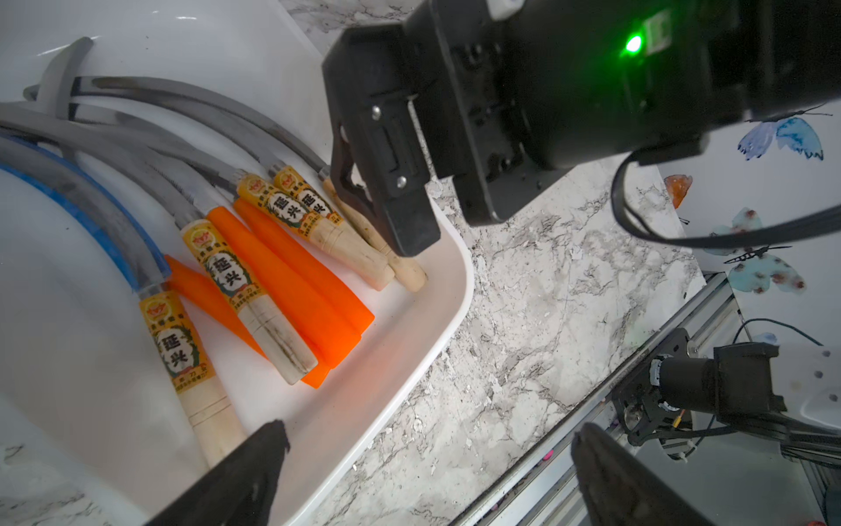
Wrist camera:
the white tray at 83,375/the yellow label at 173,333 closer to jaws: the yellow label
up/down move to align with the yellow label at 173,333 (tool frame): 4 cm down
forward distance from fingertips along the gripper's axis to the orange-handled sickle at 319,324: 13 cm
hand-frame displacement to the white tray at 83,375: 22 cm left, then 6 cm down, then 8 cm forward
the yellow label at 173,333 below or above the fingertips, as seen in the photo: above
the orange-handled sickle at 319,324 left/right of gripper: left
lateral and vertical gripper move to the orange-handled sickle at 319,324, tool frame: 8 cm left, then 5 cm down
